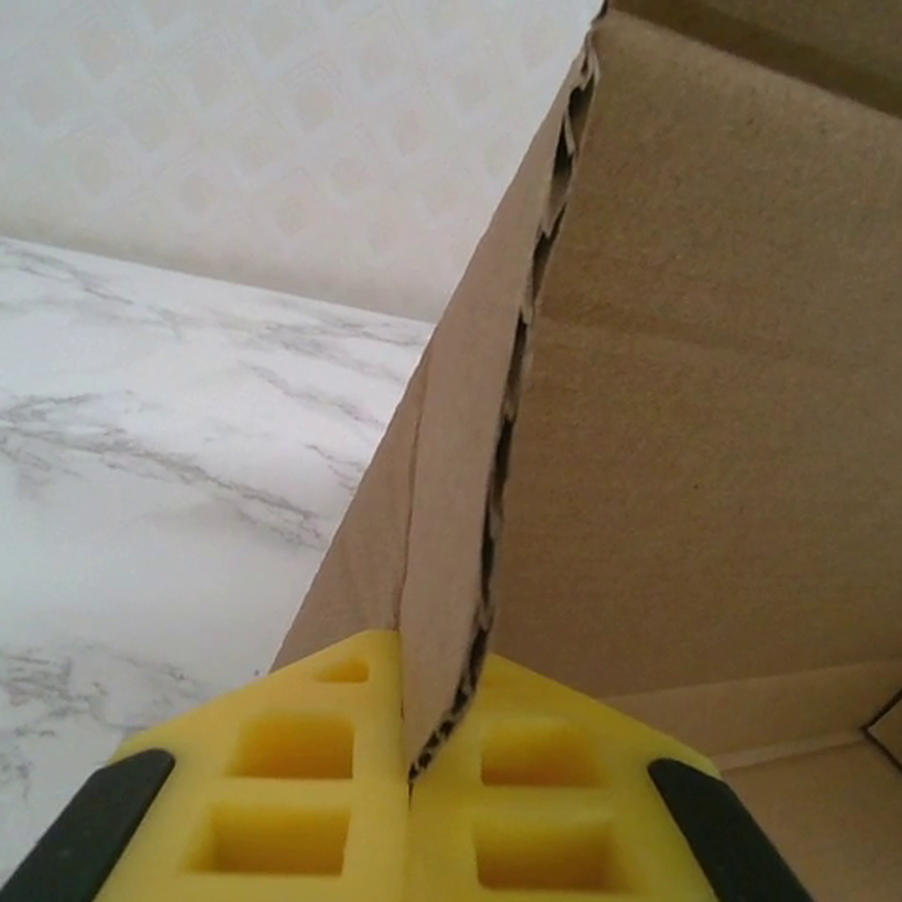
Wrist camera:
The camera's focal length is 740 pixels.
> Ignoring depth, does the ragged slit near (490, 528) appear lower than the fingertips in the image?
no
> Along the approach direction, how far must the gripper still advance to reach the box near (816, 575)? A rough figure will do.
approximately 8 centimeters
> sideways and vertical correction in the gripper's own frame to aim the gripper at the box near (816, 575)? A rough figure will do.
11 centimeters right and 5 centimeters down
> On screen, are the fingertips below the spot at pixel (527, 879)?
no
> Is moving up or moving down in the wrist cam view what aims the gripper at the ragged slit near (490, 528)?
up
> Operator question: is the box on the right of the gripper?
yes
